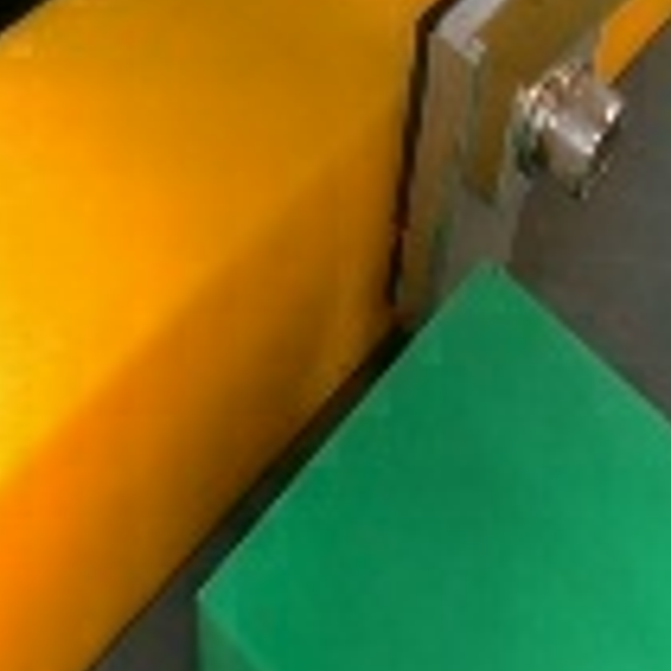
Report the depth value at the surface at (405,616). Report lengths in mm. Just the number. 92
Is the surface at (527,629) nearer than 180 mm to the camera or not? Yep.
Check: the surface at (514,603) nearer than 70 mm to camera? Nope.
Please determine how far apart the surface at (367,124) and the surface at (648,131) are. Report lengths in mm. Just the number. 79
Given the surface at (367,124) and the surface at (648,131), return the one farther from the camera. surface at (648,131)
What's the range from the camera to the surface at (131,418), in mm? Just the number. 97
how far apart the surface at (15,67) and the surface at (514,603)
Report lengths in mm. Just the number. 67
